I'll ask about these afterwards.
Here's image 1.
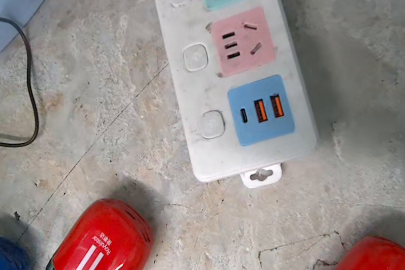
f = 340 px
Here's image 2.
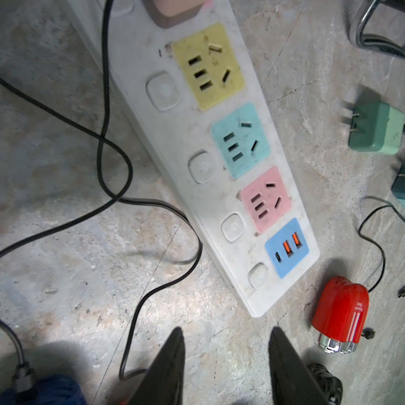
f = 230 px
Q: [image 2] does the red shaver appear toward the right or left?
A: right
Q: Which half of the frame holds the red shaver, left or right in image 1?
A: left
